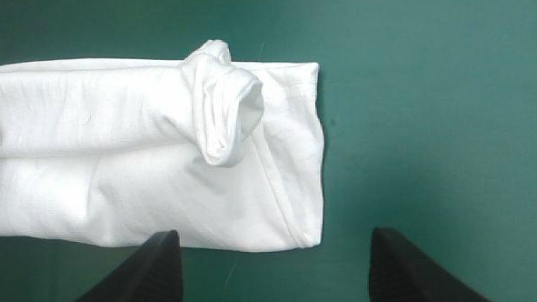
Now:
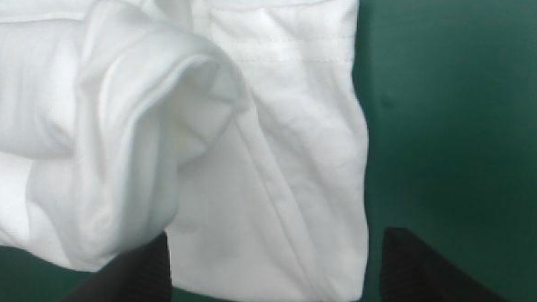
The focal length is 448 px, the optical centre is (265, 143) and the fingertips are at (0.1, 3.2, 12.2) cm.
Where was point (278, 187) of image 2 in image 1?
[273, 172]
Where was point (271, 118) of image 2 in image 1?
[267, 129]
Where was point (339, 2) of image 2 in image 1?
[309, 65]
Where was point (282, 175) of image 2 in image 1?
[275, 164]
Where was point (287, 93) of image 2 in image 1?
[277, 117]
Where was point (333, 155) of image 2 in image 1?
[303, 152]
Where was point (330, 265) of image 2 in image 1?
[300, 221]
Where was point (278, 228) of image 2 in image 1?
[272, 198]
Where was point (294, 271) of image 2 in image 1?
[281, 226]
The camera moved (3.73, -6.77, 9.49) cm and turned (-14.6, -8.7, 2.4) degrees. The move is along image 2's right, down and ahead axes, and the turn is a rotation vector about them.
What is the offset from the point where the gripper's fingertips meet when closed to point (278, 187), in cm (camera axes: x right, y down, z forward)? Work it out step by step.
In image 1: (273, 172)
Lens distortion: small
With the camera's turn undone = (273, 172) rotated by (14.6, 8.7, -2.4) degrees = (342, 54)
Parallax in y = 54 - 187 = -133 px
Pixels from centre = 54 - 143 = -89 px
Depth = (focal length * move down - pixels from centre * move ahead) / parallax = (448 * (-6.77) - (-89) * 9.49) / (-133) = (-3032.96 - (-844.61)) / (-133) = -2188.35 / (-133) = 16.5 cm
Right of the camera = (x - centre x) * depth / focal length = (278 - 265) * 16.5 / 448 = 0.5 cm
Down from the camera = (y - centre y) * depth / focal length = (187 - 143) * 16.5 / 448 = 1.6 cm
From the fingertips = (right, down, depth) - fingertips = (0.5, 1.6, 16.5) - (0.1, 3.2, 12.2) = (0.4, -1.6, 4.3) cm
Would the fingertips close on that exact spot? no
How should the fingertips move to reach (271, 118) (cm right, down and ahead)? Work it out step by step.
In image 1: (267, 129)
Lens distortion: small
With the camera's turn undone = (267, 129) rotated by (14.6, 8.7, -2.4) degrees = (334, 9)
Parallax in y = 9 - 118 = -109 px
Pixels from centre = 9 - 143 = -134 px
Depth = (focal length * move down - pixels from centre * move ahead) / parallax = (448 * (-6.77) - (-134) * 9.49) / (-109) = (-3032.96 - (-1271.66)) / (-109) = -1761.3 / (-109) = 16.2 cm
Right of the camera = (x - centre x) * depth / focal length = (271 - 265) * 16.2 / 448 = 0.2 cm
Down from the camera = (y - centre y) * depth / focal length = (118 - 143) * 16.2 / 448 = -0.9 cm
From the fingertips = (right, down, depth) - fingertips = (0.2, -0.9, 16.2) - (0.1, 3.2, 12.2) = (0.1, -4.1, 4.0) cm
Would the fingertips close on that exact spot? no
